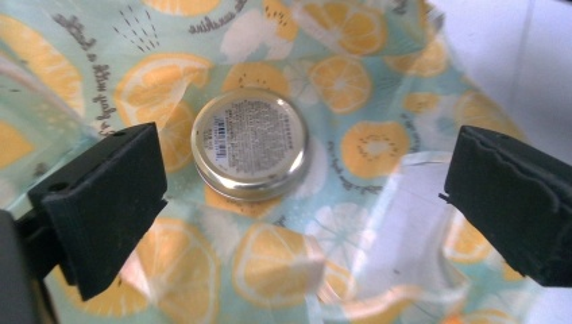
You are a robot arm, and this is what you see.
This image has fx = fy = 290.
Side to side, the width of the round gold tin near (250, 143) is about 0.068m.
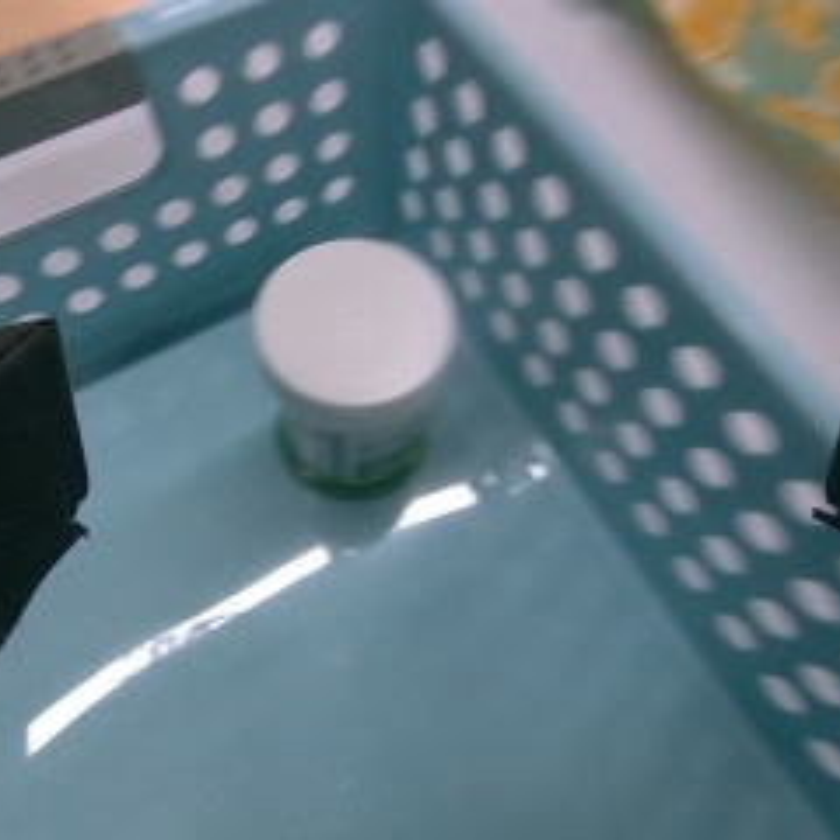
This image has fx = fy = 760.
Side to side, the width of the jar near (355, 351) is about 0.036m.
